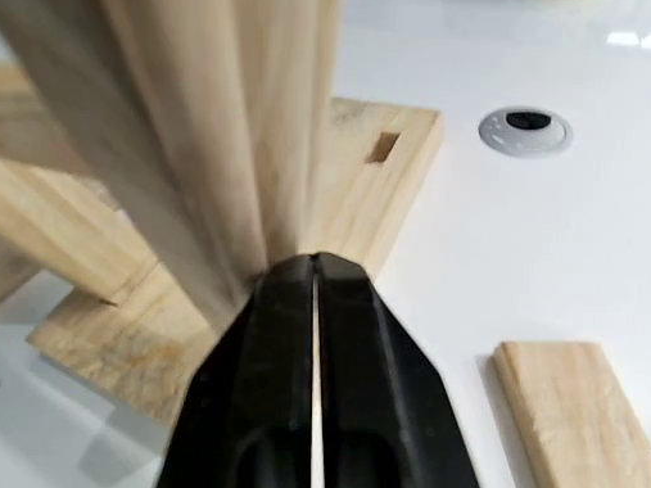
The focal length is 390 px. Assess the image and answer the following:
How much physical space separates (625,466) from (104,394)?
212 mm

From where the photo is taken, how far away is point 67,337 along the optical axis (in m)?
0.187

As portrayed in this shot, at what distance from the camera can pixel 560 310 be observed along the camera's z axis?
0.192 metres

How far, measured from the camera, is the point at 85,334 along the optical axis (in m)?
0.186

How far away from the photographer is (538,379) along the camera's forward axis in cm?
15.3

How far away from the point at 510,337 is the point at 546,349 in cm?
2.2

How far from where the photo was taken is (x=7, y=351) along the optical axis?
20.3 centimetres

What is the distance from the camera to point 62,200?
16.6cm

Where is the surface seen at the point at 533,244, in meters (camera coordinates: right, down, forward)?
(0.112, 0.000, 0.217)

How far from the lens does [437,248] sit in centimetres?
22.2

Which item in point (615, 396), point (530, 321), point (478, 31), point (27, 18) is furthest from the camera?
point (478, 31)

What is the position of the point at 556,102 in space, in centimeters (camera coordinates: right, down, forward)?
(17.1, -10.5, 30.2)

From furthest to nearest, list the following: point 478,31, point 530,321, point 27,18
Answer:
point 478,31 > point 530,321 > point 27,18

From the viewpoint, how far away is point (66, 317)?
19.3 cm

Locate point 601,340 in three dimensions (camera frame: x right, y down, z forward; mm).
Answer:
(122, 43, 180)

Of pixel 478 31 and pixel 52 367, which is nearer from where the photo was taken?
pixel 52 367

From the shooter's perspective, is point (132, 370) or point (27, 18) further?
point (132, 370)

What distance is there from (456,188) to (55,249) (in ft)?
0.729

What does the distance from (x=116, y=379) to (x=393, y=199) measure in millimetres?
165

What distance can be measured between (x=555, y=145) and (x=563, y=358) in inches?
6.51

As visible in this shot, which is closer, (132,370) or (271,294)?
(271,294)

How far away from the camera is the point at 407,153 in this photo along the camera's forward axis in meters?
0.243

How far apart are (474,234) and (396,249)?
45 mm
